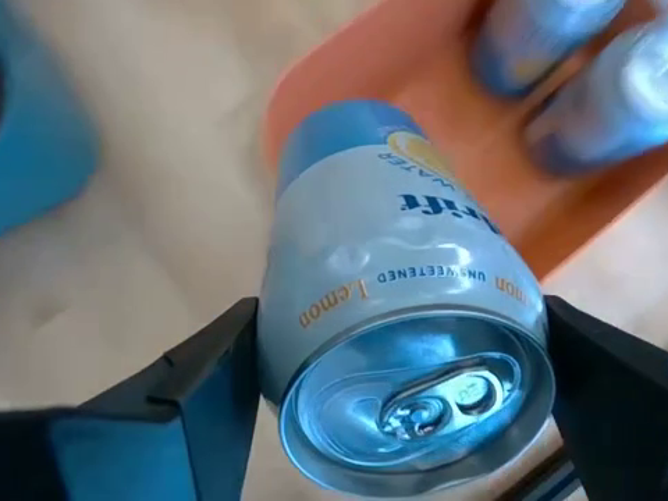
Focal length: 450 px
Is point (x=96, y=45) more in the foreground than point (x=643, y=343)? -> No
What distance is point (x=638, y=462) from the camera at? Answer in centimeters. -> 6.9 cm
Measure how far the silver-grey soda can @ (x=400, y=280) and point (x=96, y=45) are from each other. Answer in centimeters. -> 38.3 cm
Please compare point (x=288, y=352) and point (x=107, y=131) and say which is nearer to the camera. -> Point (x=288, y=352)
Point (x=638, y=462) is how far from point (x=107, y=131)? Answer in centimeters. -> 38.6 cm
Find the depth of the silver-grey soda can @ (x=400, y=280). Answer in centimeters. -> 8.1 cm
